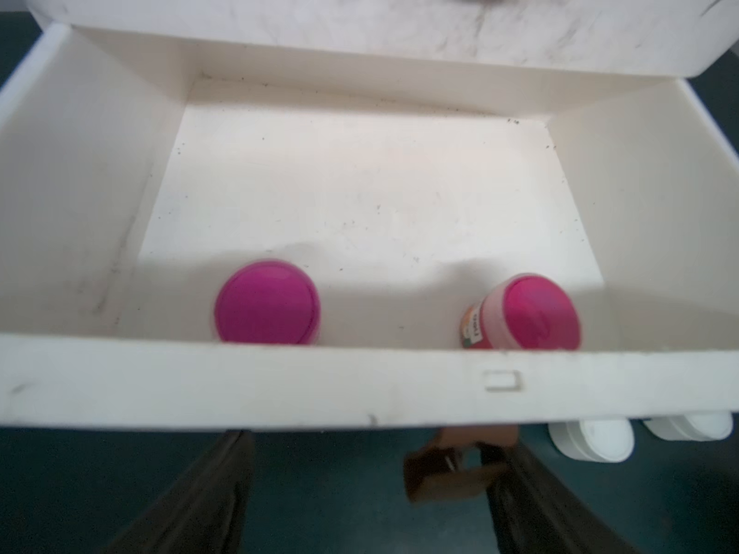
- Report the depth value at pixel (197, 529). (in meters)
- Roughly 0.069 metres
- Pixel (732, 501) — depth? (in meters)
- Roughly 0.205 metres
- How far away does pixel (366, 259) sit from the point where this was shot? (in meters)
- Roughly 0.156 metres
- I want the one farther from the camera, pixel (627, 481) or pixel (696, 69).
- Pixel (627, 481)
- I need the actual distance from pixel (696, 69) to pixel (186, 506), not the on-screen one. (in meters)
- Roughly 0.232 metres
